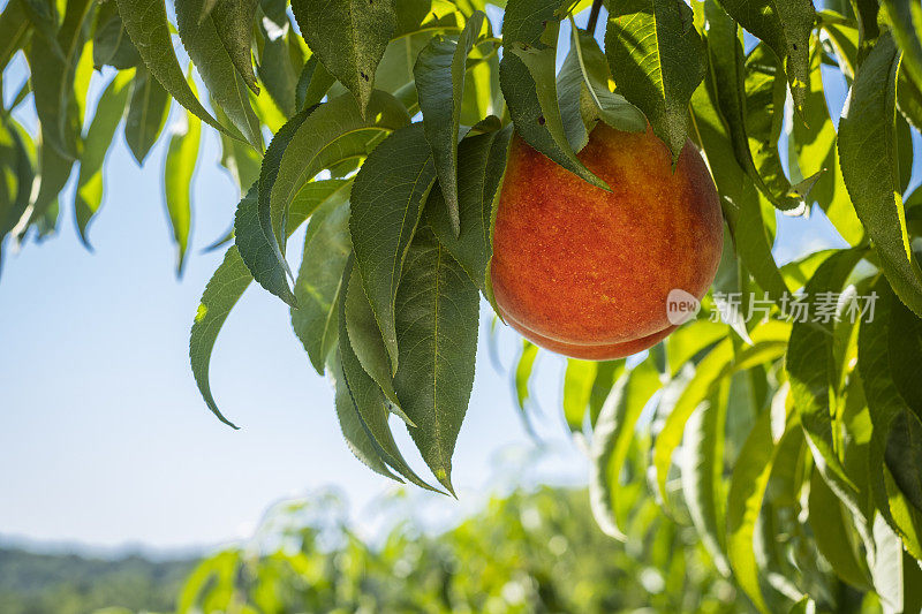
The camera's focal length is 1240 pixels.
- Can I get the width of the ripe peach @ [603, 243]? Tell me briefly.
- The real width of the ripe peach @ [603, 243] is roughly 0.074m.
